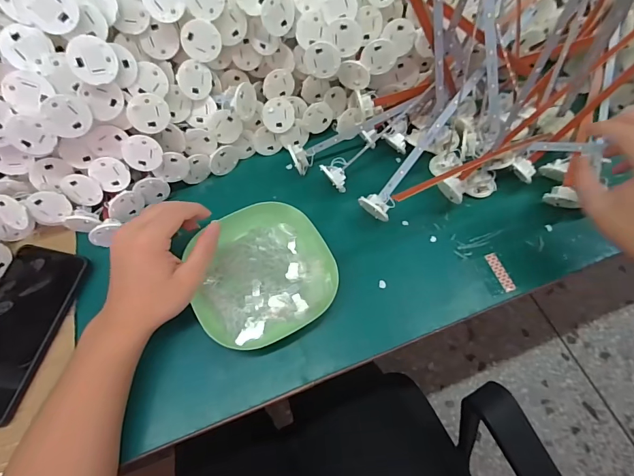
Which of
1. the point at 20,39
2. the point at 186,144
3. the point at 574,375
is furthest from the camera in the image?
the point at 574,375

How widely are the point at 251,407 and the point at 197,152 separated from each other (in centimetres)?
28.5

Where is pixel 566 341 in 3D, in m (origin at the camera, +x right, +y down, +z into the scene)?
(0.743, 0.307, 1.124)

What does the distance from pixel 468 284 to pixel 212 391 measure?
28.2 centimetres

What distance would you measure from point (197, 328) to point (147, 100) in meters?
0.225

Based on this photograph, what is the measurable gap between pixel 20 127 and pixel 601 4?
25.08 inches

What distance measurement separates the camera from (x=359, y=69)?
1.378 ft

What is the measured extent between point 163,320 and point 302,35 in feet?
1.071

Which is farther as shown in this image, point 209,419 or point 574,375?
point 574,375

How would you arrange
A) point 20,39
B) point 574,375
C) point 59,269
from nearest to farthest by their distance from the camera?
point 20,39, point 59,269, point 574,375

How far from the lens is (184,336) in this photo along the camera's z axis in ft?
1.175

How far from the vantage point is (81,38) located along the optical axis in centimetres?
32.3

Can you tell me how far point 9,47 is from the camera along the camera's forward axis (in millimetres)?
326

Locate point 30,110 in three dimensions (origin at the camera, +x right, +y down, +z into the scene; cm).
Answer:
(-25.3, -11.3, 33.7)

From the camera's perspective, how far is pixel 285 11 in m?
0.392

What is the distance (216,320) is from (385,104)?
0.325m

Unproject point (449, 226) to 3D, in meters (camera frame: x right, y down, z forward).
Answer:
(0.151, -0.013, 0.434)

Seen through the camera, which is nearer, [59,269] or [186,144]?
[186,144]

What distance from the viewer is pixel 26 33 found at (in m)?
0.332

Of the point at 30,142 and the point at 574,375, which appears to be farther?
the point at 574,375

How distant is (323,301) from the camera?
0.382 m

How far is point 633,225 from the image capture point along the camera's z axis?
324 millimetres

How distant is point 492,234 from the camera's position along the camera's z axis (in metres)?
0.427
